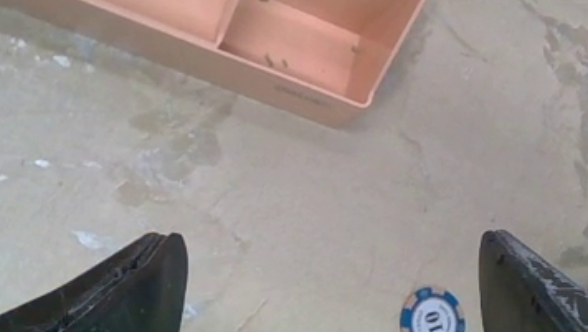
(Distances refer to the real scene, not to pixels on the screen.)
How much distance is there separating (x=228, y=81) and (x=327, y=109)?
0.054 m

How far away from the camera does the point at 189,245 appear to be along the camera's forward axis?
363mm

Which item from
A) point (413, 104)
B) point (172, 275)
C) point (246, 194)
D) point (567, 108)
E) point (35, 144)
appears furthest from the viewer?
point (567, 108)

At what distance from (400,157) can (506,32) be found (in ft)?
0.403

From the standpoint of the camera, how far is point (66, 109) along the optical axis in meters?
0.359

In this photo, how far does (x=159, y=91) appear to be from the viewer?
37.4 centimetres

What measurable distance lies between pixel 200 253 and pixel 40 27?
138 mm

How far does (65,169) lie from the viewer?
353mm

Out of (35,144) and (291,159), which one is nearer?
(35,144)

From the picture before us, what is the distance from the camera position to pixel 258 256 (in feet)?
1.222

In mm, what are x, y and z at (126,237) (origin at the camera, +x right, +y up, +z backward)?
(-80, -34, -355)

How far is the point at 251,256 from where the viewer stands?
371mm

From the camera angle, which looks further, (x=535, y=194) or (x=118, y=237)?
(x=535, y=194)

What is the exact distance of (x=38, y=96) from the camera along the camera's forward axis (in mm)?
356

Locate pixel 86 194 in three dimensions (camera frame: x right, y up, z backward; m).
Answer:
(-0.098, -0.013, -0.353)

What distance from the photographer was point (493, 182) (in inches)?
16.77

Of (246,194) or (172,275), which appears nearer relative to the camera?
(172,275)

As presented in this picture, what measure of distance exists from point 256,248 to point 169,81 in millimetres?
98

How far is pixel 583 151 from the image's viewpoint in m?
0.454

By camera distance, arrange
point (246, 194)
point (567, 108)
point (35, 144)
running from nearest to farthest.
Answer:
point (35, 144) → point (246, 194) → point (567, 108)

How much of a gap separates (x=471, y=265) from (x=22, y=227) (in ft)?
0.785

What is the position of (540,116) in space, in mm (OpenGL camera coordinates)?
(161, 32, -448)

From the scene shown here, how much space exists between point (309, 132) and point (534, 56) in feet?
0.565
